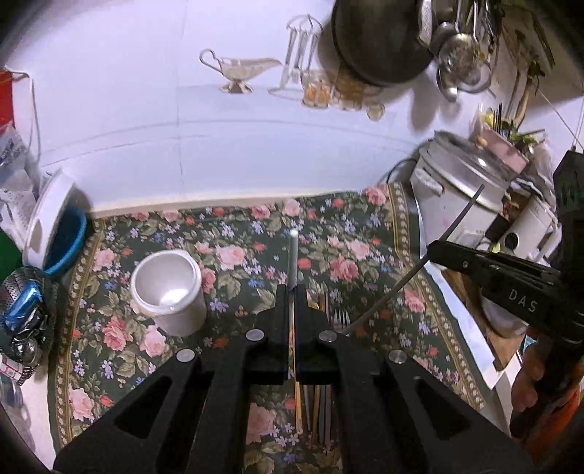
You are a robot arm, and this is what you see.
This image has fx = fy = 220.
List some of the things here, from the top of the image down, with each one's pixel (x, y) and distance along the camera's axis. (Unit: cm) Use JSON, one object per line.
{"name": "metal ladle", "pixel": [447, 84], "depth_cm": 30.9}
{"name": "white rice cooker", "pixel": [450, 169], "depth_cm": 36.2}
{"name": "white cup", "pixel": [166, 285], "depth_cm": 26.6}
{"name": "metal fork", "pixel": [341, 320], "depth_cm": 32.6}

